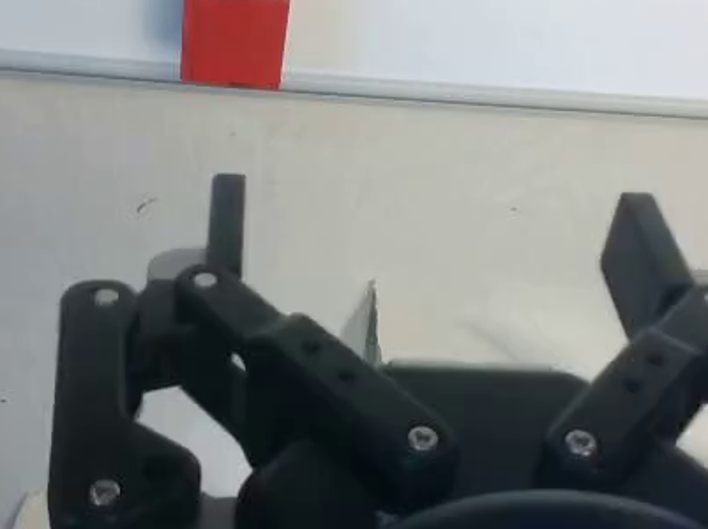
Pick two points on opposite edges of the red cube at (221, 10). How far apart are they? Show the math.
Actual size ≈ 4.9 cm
Edge pixels: (182, 7), (289, 16)
Size in pixels = √((289 − 182)² + (16 − 7)²) = 107 px
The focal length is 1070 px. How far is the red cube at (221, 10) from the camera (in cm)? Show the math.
Distance from the camera = focal length × actual size ÷ size in pixels = 1070 × 4.9 ÷ 107 = 49.0 cm
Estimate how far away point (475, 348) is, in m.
0.739
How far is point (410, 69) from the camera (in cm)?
58.0
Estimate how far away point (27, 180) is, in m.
0.632
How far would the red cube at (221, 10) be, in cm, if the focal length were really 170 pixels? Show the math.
Distance from the camera = focal length × actual size ÷ size in pixels = 170 × 4.9 ÷ 107 = 7.8 cm
